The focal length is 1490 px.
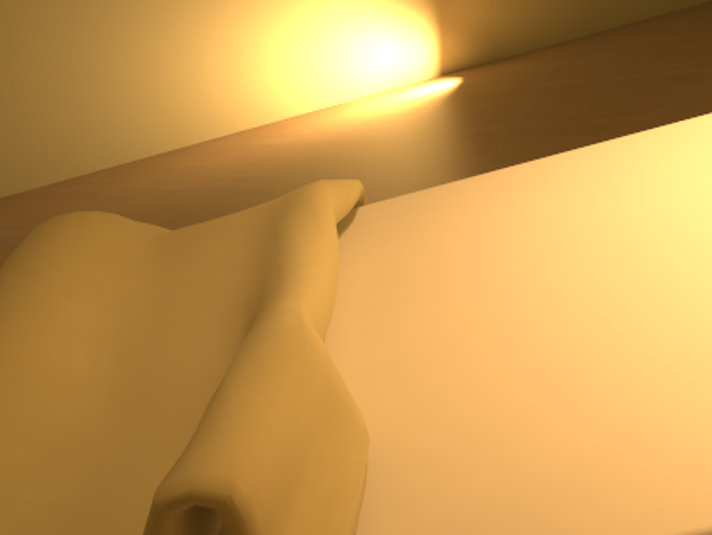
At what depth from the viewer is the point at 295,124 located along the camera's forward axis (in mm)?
4686

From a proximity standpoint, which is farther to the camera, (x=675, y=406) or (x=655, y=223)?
(x=655, y=223)

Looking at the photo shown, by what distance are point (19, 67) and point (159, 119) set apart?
0.49 metres

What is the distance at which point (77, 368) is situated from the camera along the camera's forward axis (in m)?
1.48

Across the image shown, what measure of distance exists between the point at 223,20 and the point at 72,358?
11.0 ft

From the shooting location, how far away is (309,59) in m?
4.77

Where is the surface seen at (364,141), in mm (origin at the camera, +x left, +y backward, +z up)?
(-22, -4188, 353)

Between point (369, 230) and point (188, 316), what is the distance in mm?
349

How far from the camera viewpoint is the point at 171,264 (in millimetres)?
1840

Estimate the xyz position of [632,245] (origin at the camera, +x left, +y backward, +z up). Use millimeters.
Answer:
(-281, -1577, 24)

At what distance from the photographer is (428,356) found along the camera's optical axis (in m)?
1.43

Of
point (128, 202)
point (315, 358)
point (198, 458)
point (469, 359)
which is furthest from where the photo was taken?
point (128, 202)

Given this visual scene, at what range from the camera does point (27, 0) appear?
15.4ft

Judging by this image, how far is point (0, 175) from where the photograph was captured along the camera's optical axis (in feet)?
15.9

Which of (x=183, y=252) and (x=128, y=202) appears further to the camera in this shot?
(x=128, y=202)

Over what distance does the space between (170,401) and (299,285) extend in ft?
0.53

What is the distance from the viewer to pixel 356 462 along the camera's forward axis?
3.75ft

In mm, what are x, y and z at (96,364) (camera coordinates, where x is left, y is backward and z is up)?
(265, -1508, -100)

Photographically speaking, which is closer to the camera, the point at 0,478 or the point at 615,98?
the point at 0,478

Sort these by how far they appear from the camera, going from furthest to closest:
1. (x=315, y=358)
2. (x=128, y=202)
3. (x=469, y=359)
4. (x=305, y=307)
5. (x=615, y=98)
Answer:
1. (x=128, y=202)
2. (x=615, y=98)
3. (x=469, y=359)
4. (x=305, y=307)
5. (x=315, y=358)

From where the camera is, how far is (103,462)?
1279 millimetres

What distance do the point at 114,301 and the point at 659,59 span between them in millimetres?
2774

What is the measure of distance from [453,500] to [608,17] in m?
3.83
